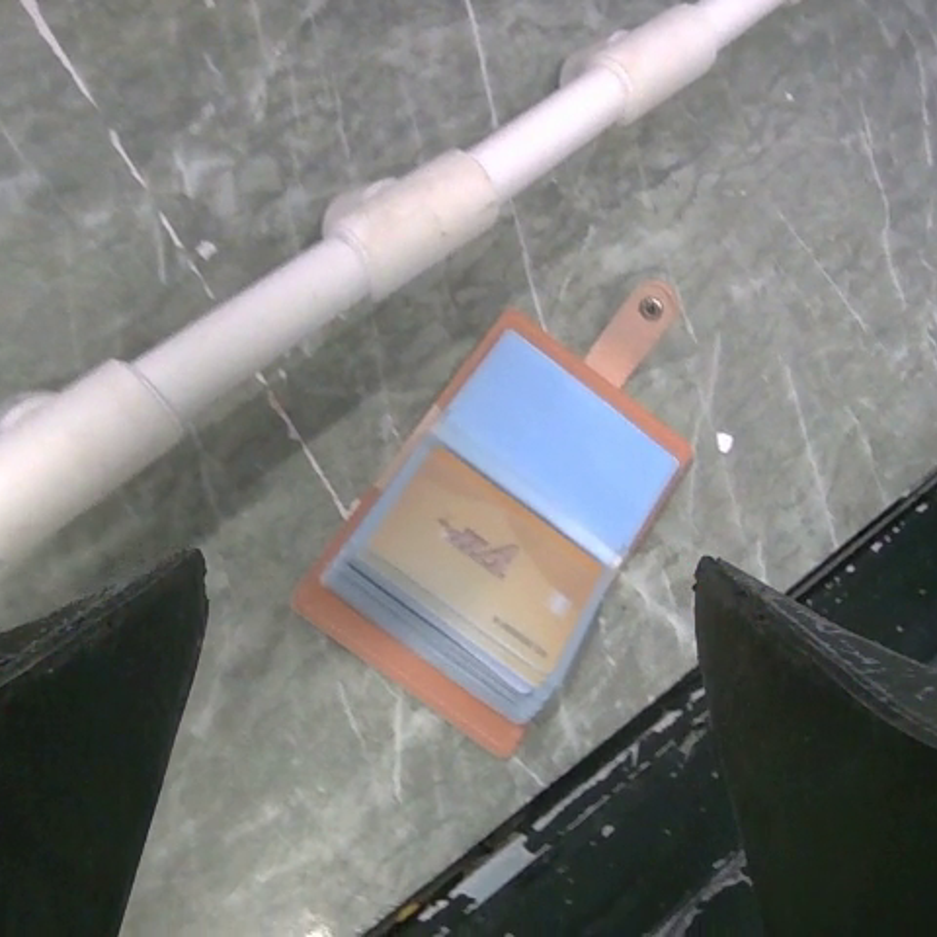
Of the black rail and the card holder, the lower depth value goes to the card holder.
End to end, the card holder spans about 184 mm.
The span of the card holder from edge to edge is 100 mm.
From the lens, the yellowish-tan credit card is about 325 mm away.
